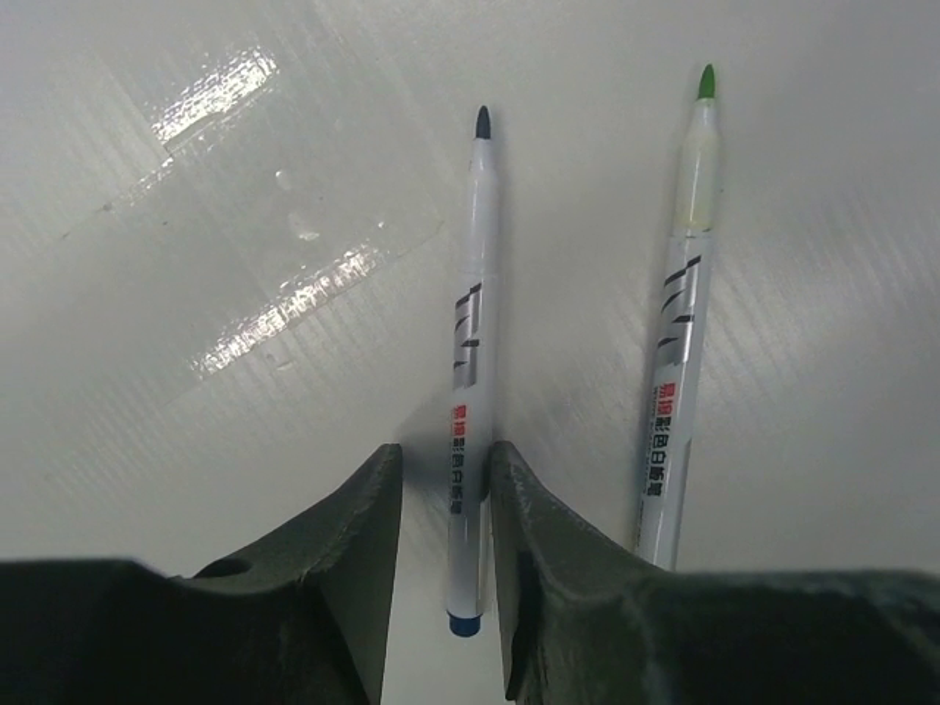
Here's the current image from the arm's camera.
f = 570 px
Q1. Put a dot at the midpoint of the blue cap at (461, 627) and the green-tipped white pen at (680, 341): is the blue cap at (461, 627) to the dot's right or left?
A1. left

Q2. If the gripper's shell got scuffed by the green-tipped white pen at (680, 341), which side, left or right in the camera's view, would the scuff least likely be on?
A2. left

